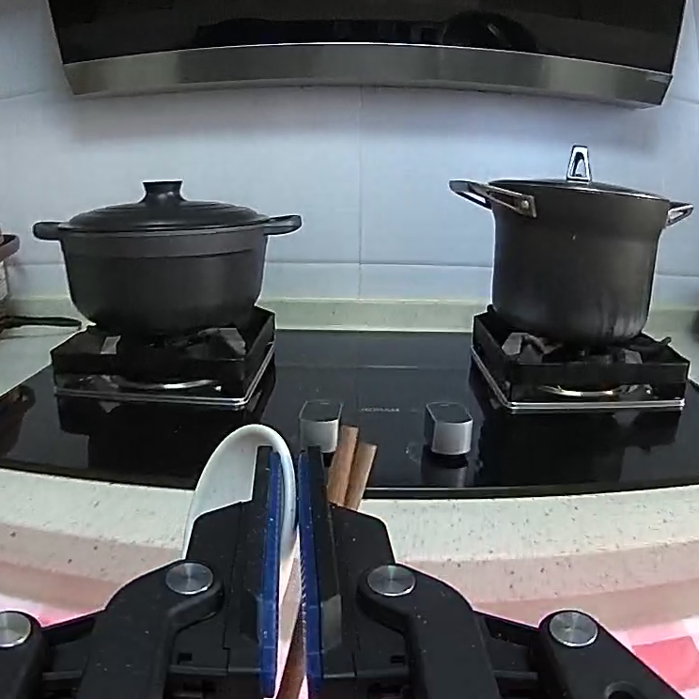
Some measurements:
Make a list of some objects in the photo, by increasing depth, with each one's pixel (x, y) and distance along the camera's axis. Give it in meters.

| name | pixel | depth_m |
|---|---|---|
| black pot with lid | [575, 262] | 0.512 |
| black pot with lid | [164, 263] | 0.545 |

